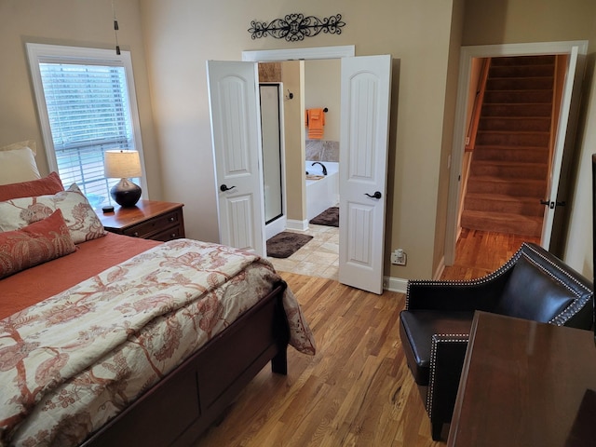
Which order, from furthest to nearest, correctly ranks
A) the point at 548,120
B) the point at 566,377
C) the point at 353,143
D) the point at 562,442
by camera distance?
the point at 548,120
the point at 353,143
the point at 566,377
the point at 562,442

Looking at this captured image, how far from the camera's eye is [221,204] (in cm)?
395

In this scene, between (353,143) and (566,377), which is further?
(353,143)

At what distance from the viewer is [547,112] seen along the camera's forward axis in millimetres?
6219

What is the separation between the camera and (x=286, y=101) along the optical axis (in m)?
5.12

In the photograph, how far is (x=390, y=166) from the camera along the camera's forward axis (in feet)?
11.6

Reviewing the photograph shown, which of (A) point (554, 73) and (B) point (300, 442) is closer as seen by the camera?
(B) point (300, 442)

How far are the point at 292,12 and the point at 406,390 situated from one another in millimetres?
3042

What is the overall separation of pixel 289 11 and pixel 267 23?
228 mm

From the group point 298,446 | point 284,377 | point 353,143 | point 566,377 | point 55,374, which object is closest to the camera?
point 566,377

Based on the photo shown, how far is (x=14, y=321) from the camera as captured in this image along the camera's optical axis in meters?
1.74

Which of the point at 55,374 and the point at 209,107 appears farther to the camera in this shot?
the point at 209,107

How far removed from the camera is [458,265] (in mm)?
4359

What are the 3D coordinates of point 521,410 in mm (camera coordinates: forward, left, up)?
(899, -479, -401)

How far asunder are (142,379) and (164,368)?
0.11m

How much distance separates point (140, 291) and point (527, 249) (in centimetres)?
204

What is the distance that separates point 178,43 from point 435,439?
12.9 feet

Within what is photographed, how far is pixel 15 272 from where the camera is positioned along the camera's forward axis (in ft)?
7.59

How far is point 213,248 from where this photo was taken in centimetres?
245

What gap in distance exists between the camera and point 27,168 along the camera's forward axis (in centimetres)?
292

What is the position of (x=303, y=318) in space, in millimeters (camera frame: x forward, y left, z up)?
(2537, -31, -578)

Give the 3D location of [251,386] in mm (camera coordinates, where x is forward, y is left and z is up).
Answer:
(2566, 282, -1001)

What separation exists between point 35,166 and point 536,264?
3.31 m
